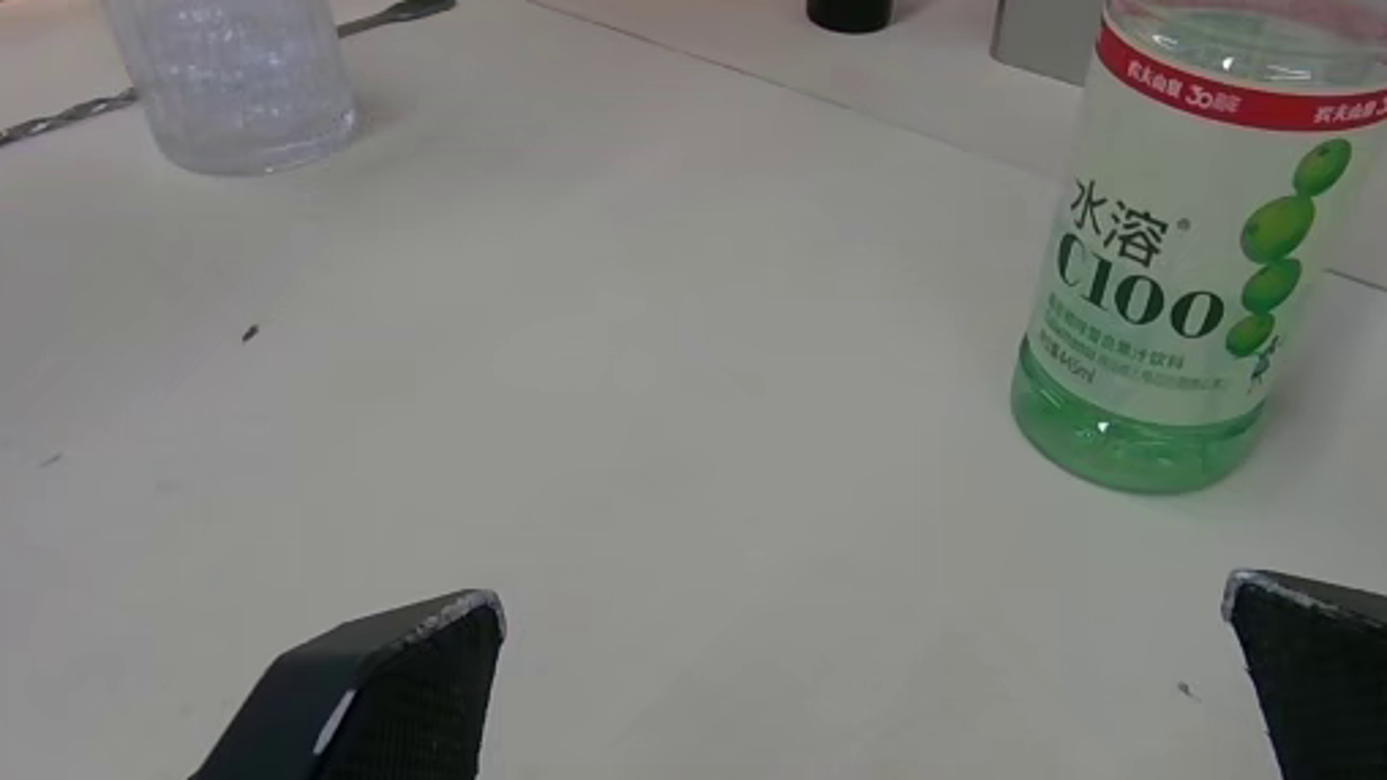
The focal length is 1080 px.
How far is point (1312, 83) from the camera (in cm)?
19.7
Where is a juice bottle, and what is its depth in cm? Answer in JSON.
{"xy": [1230, 216], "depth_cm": 21.6}
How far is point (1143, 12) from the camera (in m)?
0.211
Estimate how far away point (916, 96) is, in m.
0.417
